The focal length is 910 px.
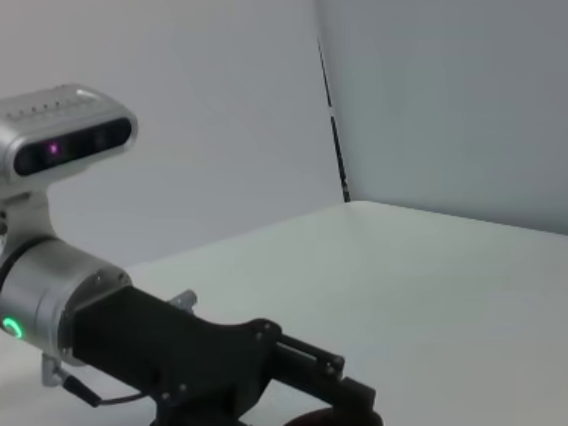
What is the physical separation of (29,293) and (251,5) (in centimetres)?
55.8

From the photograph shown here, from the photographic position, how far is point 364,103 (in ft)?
3.160

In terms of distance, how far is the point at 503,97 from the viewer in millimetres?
785

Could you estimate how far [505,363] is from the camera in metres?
0.542

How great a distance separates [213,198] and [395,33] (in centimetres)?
25.0

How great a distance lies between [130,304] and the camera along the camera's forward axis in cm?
45.7

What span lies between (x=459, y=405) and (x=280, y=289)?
28.7cm

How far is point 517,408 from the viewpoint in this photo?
0.484 metres

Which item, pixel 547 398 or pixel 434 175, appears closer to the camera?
pixel 547 398

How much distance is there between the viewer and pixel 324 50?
0.994 metres

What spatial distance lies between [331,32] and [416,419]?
57.0 centimetres

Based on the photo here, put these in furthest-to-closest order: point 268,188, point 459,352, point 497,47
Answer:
point 268,188, point 497,47, point 459,352

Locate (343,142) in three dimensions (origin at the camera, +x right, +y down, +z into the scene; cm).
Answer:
(6.6, -7.8, 101.8)

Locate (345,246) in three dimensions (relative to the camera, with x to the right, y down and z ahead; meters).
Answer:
(0.058, 0.032, 0.861)

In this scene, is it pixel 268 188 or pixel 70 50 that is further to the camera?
pixel 268 188

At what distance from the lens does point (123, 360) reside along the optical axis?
0.436m

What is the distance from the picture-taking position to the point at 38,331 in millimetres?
457

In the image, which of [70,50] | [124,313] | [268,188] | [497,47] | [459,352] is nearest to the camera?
[124,313]

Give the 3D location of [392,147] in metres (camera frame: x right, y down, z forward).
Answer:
(0.112, -0.068, 0.947)

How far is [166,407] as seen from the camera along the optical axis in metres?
0.415

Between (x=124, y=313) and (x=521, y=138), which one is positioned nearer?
(x=124, y=313)

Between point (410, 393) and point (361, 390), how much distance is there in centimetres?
10.0

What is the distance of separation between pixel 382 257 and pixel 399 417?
1.037 ft
